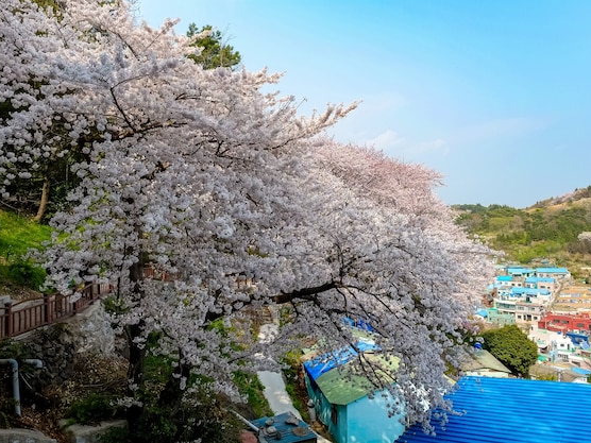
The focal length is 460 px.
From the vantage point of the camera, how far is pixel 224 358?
634 cm

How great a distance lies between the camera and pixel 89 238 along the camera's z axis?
5.58 metres

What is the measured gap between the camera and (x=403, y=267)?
6151 millimetres

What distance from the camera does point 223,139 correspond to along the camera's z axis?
18.8 feet

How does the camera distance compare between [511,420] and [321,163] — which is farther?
[321,163]

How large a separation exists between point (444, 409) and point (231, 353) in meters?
3.91

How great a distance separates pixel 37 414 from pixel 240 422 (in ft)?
10.6

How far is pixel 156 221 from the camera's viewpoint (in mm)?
4746

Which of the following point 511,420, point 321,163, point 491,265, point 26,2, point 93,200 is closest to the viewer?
point 93,200

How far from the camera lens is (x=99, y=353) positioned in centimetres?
905

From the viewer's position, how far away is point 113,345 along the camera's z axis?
9.80 meters

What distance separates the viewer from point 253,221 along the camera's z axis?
565 centimetres

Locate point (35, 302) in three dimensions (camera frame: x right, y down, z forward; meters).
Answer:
(-5.30, 1.65, 9.45)

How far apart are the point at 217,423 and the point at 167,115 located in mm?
4644

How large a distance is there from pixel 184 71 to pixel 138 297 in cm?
318

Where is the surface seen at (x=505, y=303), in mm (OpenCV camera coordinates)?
(27394, 10671, 58904)

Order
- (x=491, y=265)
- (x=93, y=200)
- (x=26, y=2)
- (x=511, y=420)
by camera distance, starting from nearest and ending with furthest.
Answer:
(x=93, y=200)
(x=26, y=2)
(x=511, y=420)
(x=491, y=265)

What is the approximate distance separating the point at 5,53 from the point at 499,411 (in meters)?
10.5

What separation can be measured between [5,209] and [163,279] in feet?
33.5

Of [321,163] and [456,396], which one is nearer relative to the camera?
[456,396]

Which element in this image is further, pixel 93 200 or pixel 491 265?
pixel 491 265

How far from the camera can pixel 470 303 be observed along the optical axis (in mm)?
13700

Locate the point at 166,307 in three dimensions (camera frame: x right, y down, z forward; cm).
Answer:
(-172, 115, 612)
